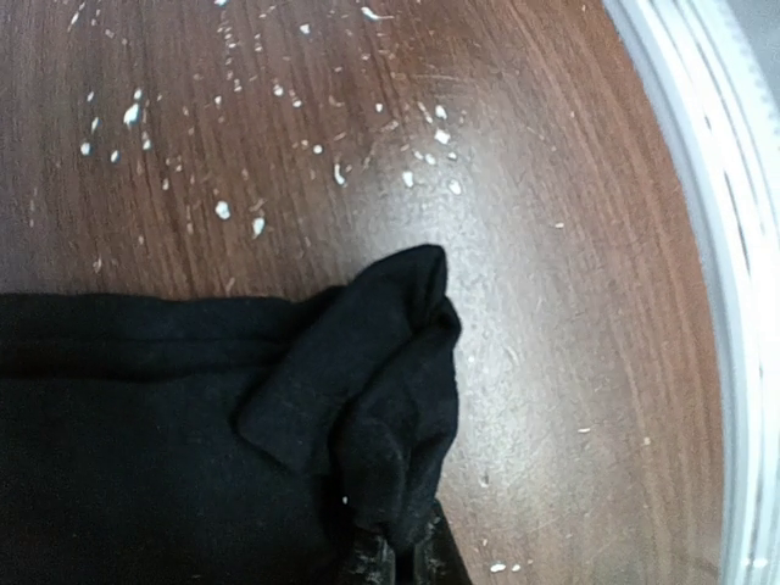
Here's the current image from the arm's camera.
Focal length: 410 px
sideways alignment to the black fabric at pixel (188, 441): Left 5 cm.
